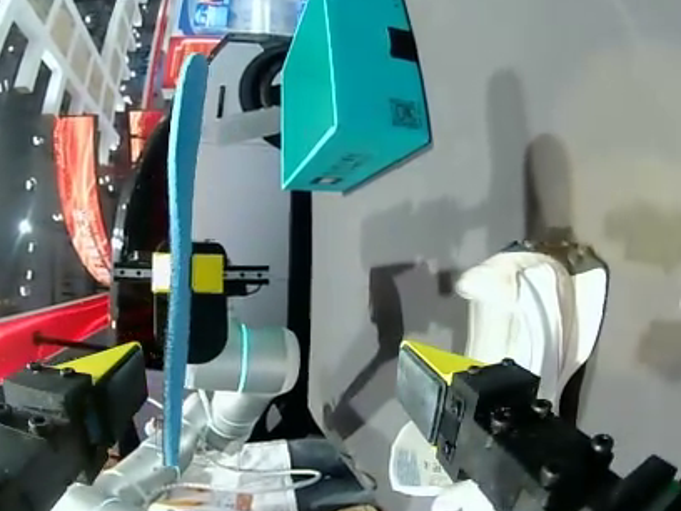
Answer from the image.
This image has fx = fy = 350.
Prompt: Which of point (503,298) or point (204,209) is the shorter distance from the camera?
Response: point (503,298)

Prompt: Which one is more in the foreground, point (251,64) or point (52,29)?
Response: point (251,64)

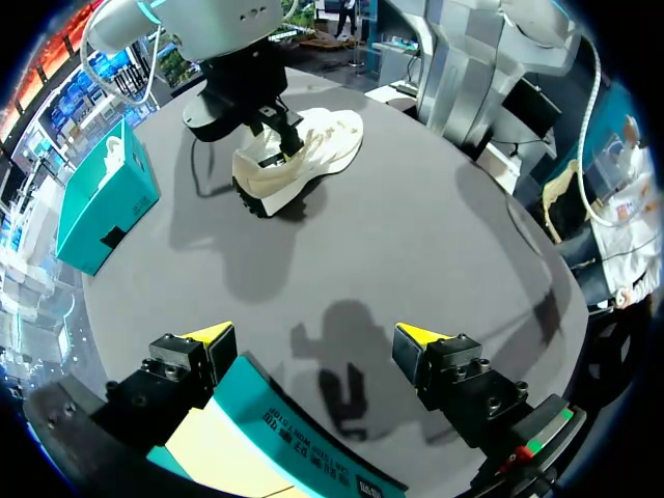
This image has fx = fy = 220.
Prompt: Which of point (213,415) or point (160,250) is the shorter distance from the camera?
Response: point (213,415)

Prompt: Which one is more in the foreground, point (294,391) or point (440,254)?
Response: point (294,391)

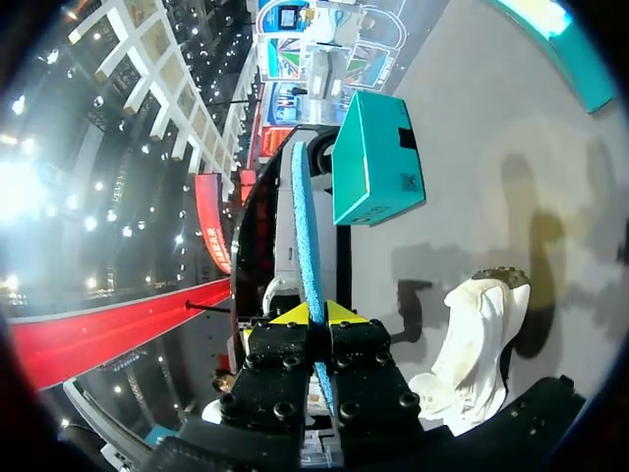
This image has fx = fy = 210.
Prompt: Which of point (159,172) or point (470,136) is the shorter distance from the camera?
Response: point (470,136)

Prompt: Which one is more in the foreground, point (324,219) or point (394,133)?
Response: point (394,133)

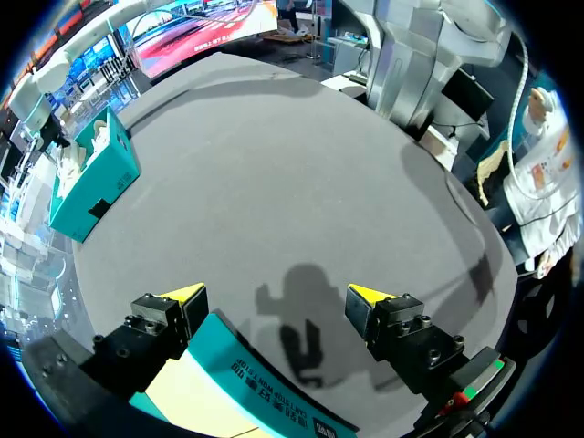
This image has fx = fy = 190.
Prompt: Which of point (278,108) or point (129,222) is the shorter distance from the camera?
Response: point (129,222)

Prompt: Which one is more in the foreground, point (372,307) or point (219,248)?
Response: point (372,307)

